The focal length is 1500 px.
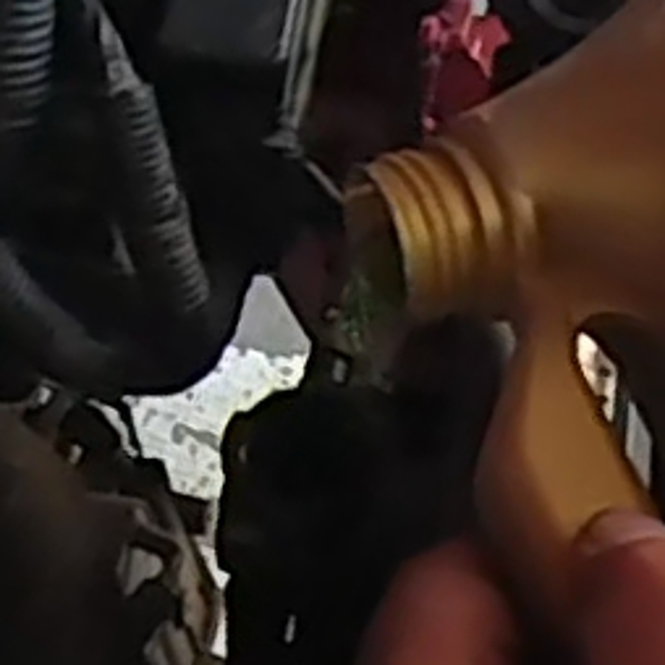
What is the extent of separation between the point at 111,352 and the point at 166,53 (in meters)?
0.094

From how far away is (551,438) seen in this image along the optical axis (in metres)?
0.293

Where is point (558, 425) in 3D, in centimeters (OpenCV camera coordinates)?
(4.3, 1.8, 29.6)

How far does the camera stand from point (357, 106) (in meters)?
0.739

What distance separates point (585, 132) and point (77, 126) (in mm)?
221

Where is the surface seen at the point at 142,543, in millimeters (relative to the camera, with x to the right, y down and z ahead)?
(-93, 103, 744)

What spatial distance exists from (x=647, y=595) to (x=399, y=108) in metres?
0.523

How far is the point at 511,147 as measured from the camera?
316mm

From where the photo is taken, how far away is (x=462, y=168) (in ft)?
1.047

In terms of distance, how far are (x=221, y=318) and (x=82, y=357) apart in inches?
2.08

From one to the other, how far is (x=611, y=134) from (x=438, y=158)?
3.6 centimetres

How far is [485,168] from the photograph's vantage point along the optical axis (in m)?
0.318

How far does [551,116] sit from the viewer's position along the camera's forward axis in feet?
1.028

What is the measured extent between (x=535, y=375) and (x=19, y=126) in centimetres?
19.0

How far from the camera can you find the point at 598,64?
313mm

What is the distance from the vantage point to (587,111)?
1.019 feet

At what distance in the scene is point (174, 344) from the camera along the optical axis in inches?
18.55

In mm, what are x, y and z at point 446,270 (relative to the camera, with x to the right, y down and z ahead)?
(24, -13, 314)
